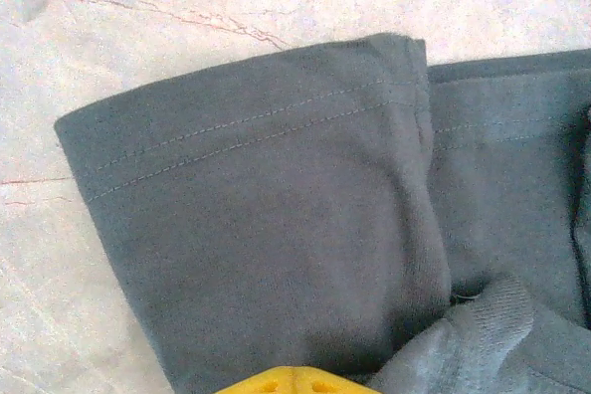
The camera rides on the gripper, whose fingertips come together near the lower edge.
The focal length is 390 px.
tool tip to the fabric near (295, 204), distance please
Approx. 0.049 m.
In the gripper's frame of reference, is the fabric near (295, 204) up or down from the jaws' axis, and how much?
Up by 0.033 m.
